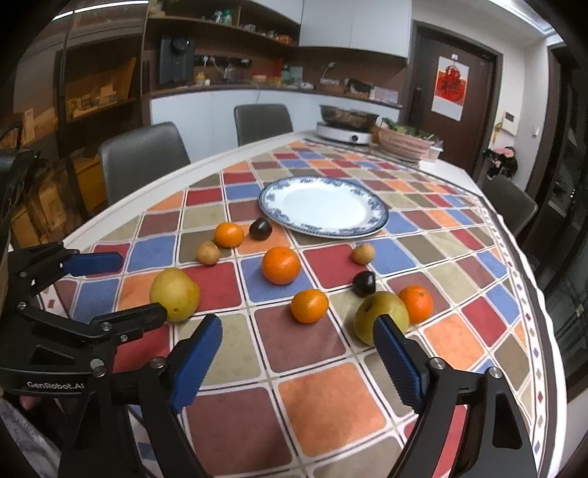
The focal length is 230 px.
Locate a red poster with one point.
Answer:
[450, 86]

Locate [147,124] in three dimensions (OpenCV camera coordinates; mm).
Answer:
(-692, -594, 747)

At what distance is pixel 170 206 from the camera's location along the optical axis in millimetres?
352

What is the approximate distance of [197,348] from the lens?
0.09m

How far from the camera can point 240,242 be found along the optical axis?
27.3 cm

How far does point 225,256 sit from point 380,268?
0.19 metres

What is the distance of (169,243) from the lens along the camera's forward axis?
0.895ft

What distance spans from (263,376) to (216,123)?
4.291ft

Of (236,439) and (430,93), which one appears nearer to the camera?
(236,439)

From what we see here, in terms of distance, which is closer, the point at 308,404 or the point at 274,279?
the point at 308,404

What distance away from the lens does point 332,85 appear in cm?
171.3

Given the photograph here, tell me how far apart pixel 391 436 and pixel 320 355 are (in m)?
0.10

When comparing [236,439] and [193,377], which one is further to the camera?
[236,439]

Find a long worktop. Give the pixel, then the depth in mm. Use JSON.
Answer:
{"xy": [270, 88], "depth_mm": 1316}

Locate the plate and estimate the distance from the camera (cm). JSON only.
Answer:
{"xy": [323, 205], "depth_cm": 37.6}

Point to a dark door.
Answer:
(474,92)

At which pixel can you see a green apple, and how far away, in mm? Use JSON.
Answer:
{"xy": [381, 302], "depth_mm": 171}

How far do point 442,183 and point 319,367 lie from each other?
0.72 metres

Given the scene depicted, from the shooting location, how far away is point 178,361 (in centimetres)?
7.2

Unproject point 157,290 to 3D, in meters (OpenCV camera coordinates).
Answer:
(-0.118, 0.031, 0.164)

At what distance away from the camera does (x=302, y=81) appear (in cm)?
189.6

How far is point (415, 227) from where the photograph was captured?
1.172ft
